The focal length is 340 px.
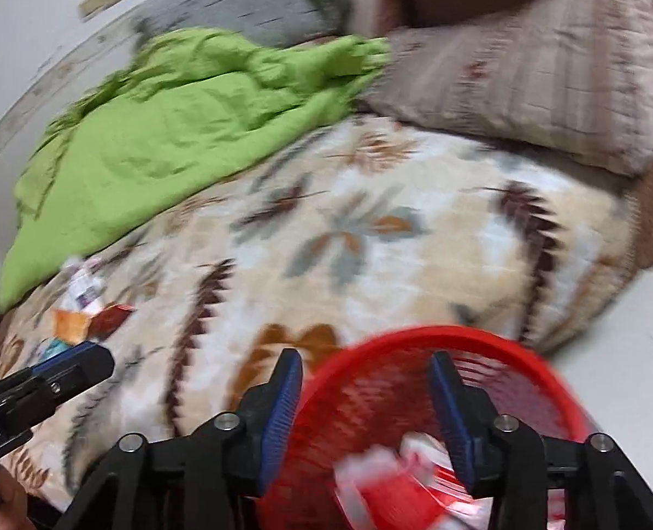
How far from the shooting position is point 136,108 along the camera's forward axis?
2.518 ft

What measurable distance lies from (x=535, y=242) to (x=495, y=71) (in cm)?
28.5

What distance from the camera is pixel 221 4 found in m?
0.72

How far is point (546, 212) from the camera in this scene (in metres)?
0.29

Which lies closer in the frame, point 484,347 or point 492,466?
point 492,466

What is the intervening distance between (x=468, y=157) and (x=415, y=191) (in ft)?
0.32

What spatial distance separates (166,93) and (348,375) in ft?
2.89

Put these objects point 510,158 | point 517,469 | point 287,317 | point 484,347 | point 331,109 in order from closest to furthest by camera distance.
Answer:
point 517,469 → point 484,347 → point 287,317 → point 510,158 → point 331,109

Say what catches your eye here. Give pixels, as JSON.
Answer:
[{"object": "red mesh basket", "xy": [370, 385]}]

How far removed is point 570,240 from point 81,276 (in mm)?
694

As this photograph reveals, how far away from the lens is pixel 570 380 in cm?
50.7

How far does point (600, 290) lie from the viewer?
330 mm

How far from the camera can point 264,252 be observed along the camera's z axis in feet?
1.31

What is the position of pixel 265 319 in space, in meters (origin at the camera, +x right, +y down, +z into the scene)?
(-0.059, 0.051, 0.313)

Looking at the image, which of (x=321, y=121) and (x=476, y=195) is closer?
(x=476, y=195)

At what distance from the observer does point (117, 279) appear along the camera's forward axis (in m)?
0.53

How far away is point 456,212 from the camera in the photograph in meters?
0.33

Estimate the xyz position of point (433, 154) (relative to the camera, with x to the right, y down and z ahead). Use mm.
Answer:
(149, -159, 445)
